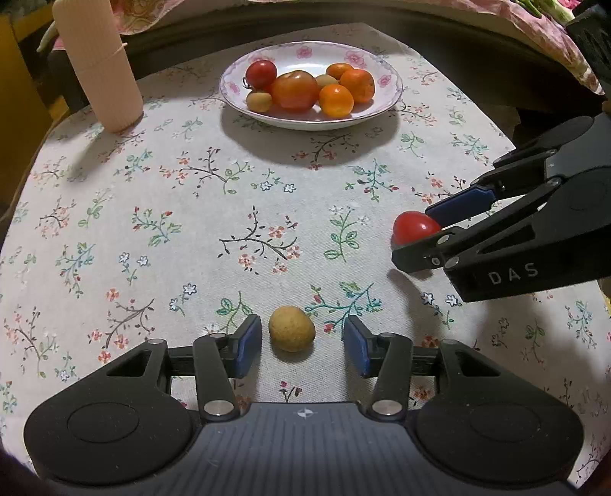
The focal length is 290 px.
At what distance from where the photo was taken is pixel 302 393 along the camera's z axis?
0.148m

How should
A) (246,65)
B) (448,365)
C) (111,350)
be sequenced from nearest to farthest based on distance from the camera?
(448,365) < (111,350) < (246,65)

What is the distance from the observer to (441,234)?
136 millimetres

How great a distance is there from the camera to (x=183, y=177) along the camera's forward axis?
0.219 metres

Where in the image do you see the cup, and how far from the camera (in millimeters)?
[101, 68], 180 millimeters

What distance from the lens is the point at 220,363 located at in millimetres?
85

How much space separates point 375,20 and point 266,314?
1.362ft

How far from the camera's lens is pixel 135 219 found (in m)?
0.201

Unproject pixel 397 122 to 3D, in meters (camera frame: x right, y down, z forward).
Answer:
(0.093, -0.135, 0.253)

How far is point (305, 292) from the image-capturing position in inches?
6.98

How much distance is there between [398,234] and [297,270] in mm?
70

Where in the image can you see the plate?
(386, 103)

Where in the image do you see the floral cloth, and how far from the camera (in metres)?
[198, 213], 0.204 metres

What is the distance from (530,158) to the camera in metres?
0.116

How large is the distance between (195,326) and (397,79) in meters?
0.285

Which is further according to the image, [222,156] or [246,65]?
[246,65]

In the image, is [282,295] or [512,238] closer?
[512,238]

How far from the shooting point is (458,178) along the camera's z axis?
22.0cm

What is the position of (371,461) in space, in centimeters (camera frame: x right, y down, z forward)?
(1.3, 3.9, 4.3)

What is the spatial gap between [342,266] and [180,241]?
4.57 inches
